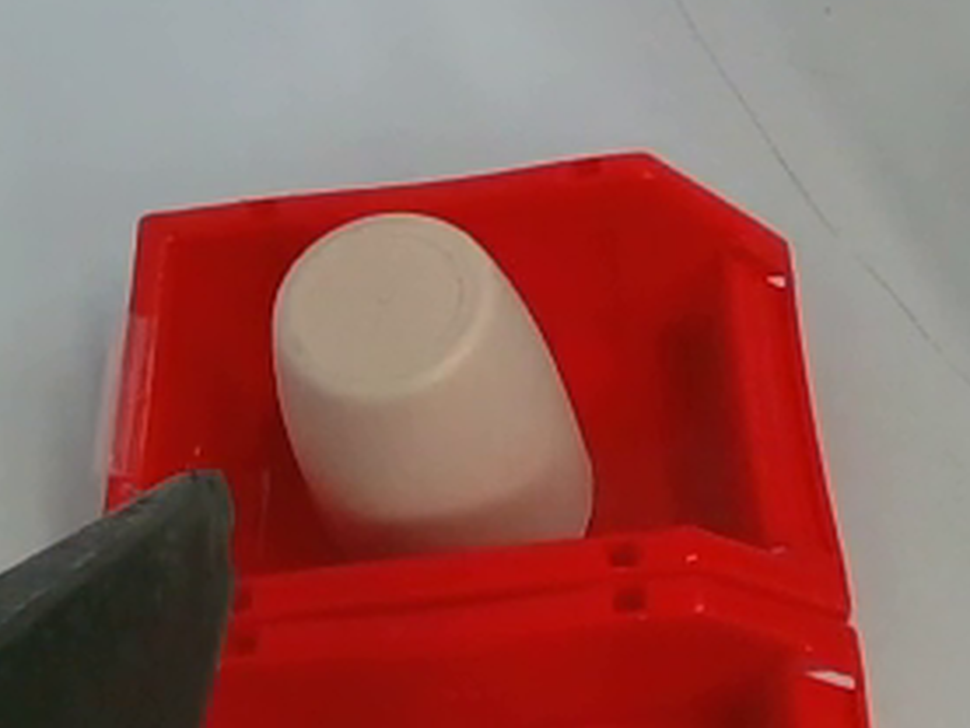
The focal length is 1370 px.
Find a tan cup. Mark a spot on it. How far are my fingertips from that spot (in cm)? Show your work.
Where the fingertips would meet: pixel (635, 517), depth ~ 14.9 cm
Tan cup: pixel (425, 404), depth ~ 33.3 cm
Ahead = object depth - fingertip depth = 33.3 - 14.9 = 18.4 cm
Right of the fingertips ~ -5.3 cm
Down from the fingertips ~ -0.6 cm
Straight-line distance = sqrt(ahead**2 + right**2 + down**2) = sqrt(18.4**2 + (-5.3)**2 + (-0.6)**2) = 19.2 cm
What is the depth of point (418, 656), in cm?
31.7
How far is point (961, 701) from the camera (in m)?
0.37
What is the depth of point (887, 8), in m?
0.49
